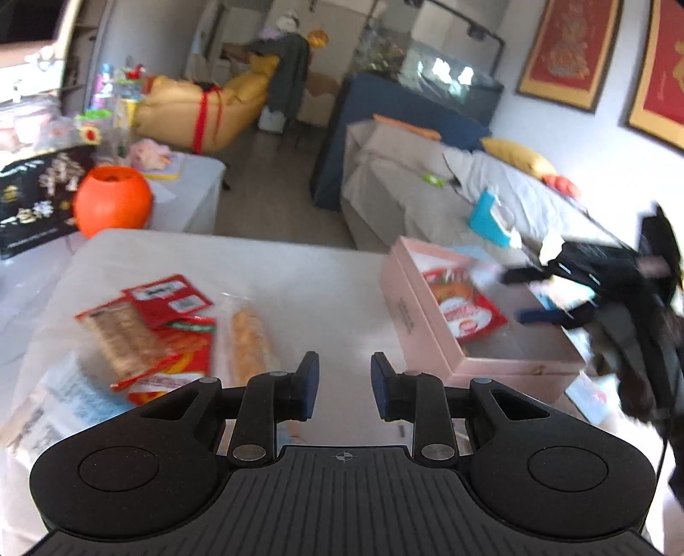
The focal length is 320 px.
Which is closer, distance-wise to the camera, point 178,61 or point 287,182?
point 287,182

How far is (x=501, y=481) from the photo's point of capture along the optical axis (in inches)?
1.89

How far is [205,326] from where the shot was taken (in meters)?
0.250

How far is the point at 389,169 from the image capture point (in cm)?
146.3

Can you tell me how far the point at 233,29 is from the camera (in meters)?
3.981

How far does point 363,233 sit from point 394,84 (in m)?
0.941

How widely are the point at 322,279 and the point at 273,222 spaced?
1.365 m

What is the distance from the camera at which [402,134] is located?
62.87 inches

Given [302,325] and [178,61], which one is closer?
[302,325]

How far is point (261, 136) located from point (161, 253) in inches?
138.85

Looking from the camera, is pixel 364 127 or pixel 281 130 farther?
pixel 281 130

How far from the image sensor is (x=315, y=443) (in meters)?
0.201

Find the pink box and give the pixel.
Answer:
(432, 337)

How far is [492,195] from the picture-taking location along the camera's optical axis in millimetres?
964

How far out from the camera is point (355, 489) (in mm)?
50

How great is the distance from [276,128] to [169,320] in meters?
3.811

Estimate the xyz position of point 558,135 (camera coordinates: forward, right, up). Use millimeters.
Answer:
(1318, 1169, 797)

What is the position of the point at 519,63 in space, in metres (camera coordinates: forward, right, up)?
(1.547, 1.188, 1.480)
